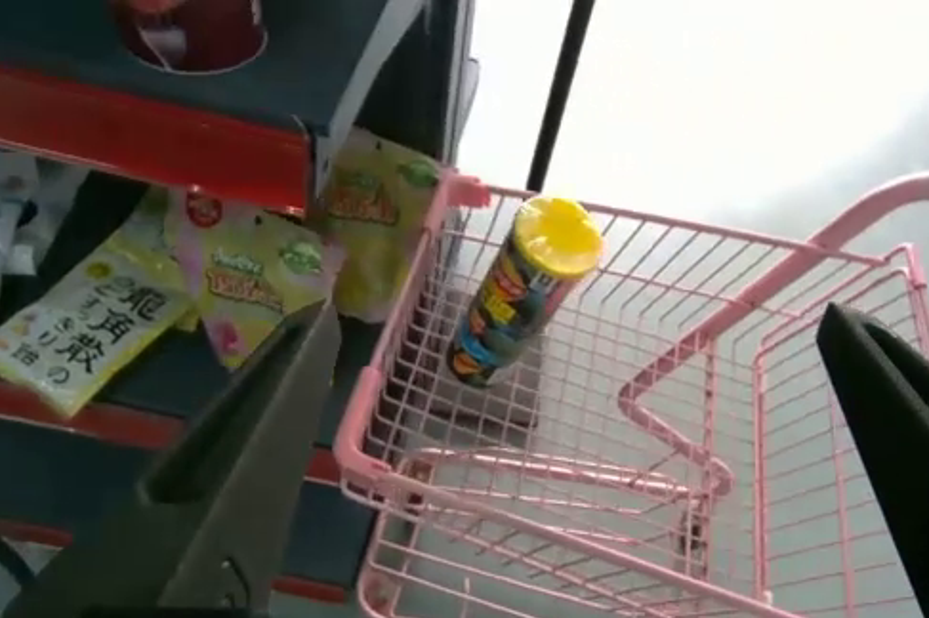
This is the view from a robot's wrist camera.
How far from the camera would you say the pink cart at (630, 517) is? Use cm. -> 117.4
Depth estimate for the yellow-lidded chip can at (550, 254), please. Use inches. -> 17.7
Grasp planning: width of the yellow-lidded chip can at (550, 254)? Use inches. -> 2.4
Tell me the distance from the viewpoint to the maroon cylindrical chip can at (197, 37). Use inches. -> 11.2
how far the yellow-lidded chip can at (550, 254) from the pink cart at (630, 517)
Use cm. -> 84.2
